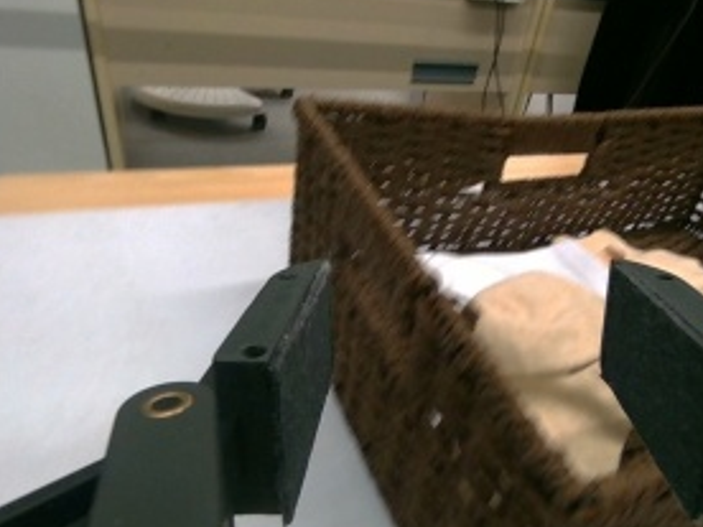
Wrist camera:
- Guess how far the beige cloth at (x=546, y=347) is from the lens. (Unit: centimetres) Leave out the unit.
= 28.2
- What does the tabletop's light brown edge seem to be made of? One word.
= Wood
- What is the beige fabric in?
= A brown woven basket
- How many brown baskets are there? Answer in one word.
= One
- dist the beige cloth at (x=546, y=347) to the spot at pixel (x=625, y=360)? (Unit: centimetres) Leave out the unit.
= 20.1
